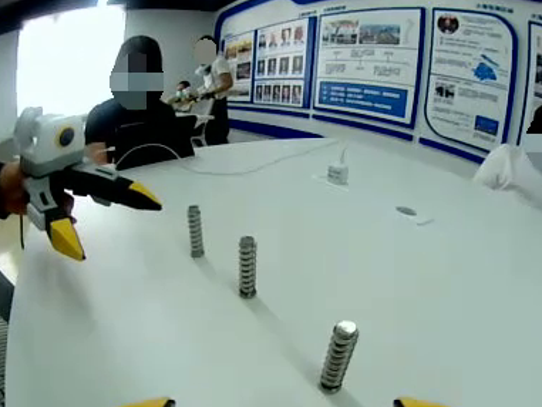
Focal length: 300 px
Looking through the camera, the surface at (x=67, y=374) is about 6.3 inches away.
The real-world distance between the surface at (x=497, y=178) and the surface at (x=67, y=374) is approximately 56.3 inches.
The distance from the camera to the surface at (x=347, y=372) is 7.3 inches.
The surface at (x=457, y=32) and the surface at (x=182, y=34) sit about 164.3 inches from each other.
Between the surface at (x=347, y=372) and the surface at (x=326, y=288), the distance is 4.1 inches.
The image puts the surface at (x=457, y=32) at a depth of 65.1 inches.
